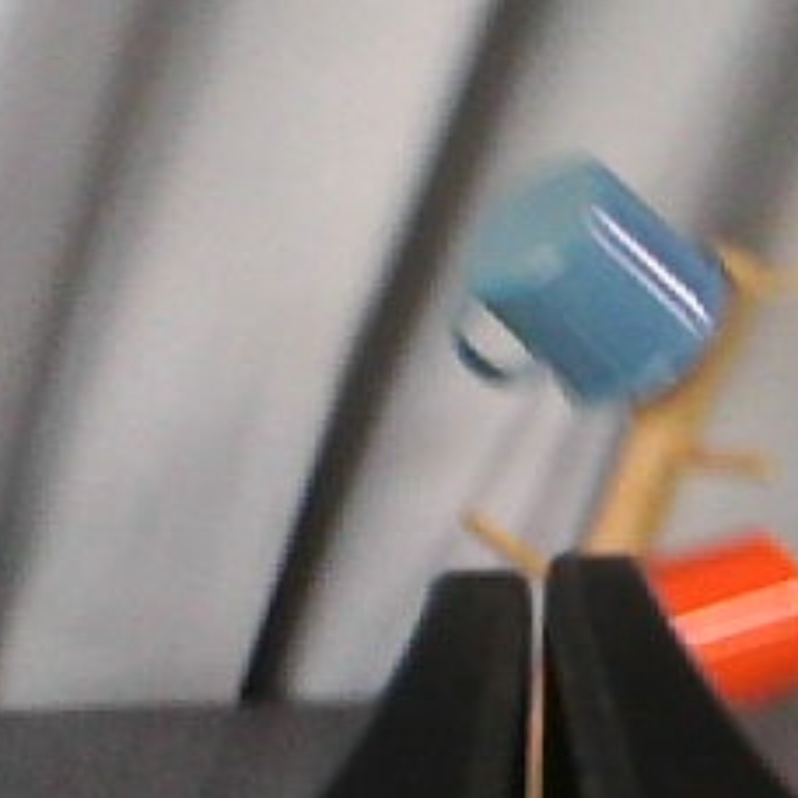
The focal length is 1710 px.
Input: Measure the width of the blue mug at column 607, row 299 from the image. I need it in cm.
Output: approximately 7.3 centimeters
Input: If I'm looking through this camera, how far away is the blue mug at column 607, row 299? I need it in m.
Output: approximately 0.598 meters
